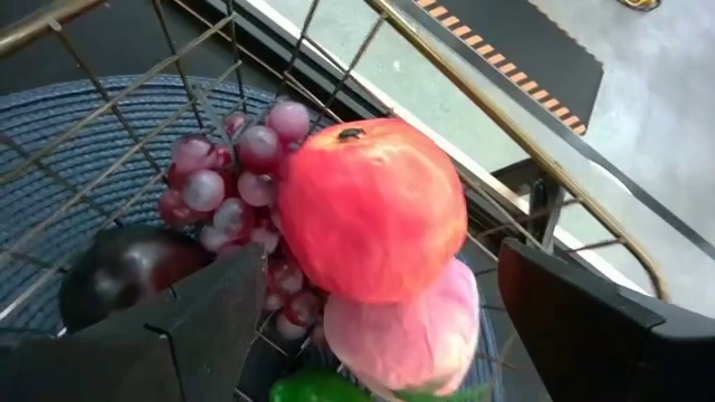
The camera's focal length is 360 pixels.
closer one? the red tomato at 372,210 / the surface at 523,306 the surface at 523,306
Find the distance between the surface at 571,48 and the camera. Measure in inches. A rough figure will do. about 68 inches
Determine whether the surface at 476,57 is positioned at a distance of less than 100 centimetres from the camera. no
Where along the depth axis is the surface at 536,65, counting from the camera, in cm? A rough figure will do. about 162 centimetres
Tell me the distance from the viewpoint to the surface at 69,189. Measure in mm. about 191 millimetres
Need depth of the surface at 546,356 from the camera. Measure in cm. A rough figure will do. about 8 centimetres
